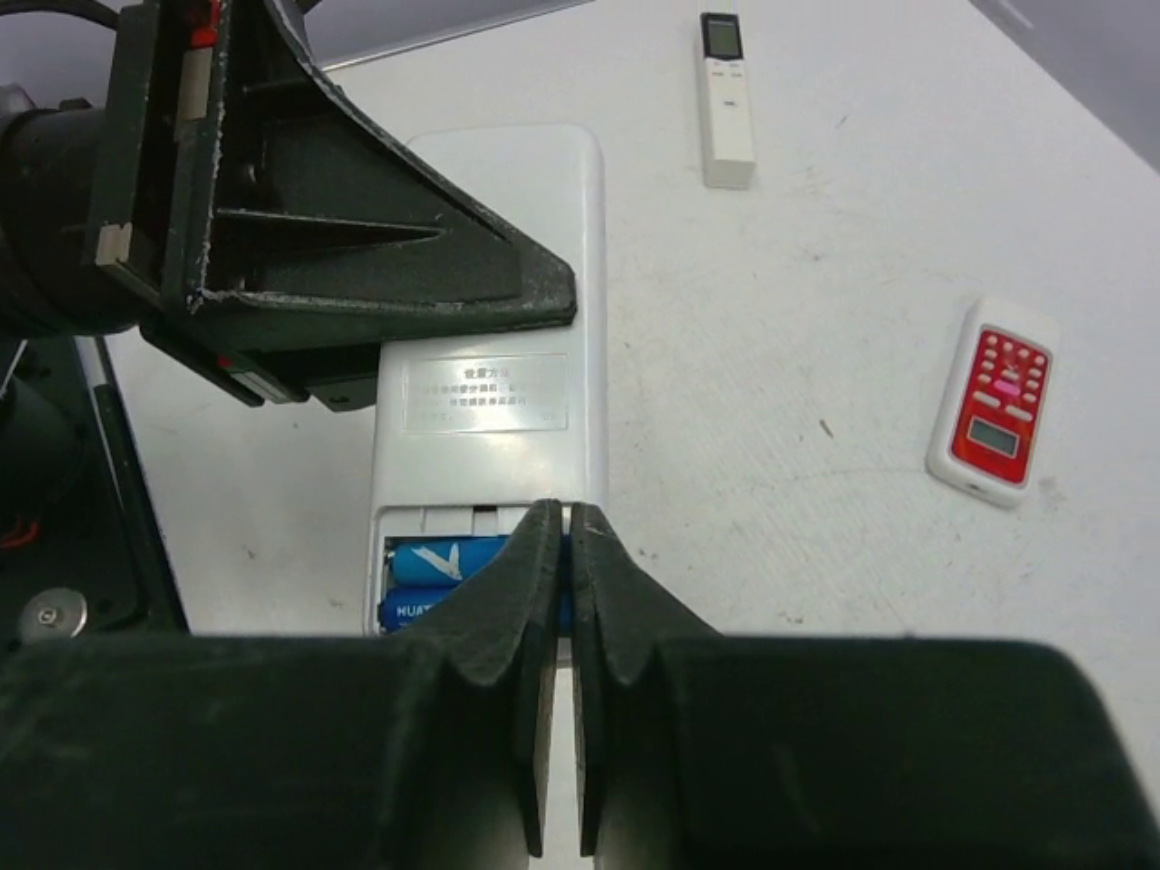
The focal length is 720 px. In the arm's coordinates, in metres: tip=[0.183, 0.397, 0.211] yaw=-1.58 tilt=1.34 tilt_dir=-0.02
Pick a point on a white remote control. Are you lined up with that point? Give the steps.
White remote control: at (992, 408)
Spot straight below the gripper: (551, 674)
Gap right in the image ~ 0.248 m
Gap up in the image ~ 0.143 m
Image right, in the arm's axes = (cos(yaw), sin(yaw)) = (cos(-1.58), sin(-1.58)) = (-0.009, -1.000)
Image up, in the arm's axes = (-sin(yaw), cos(yaw)) = (1.000, -0.009)
Move = gap right * image right + gap up * image up = 0.248 * (-0.009, -1.000) + 0.143 * (1.000, -0.009) = (0.141, -0.249) m
Target = tip + move = (0.183, 0.397) + (0.141, -0.249) = (0.324, 0.148) m
Distance to move = sqrt(0.141**2 + (-0.249)**2) = 0.286 m
Lined up (within 0.02 m)? 0.286 >= 0.02, so no
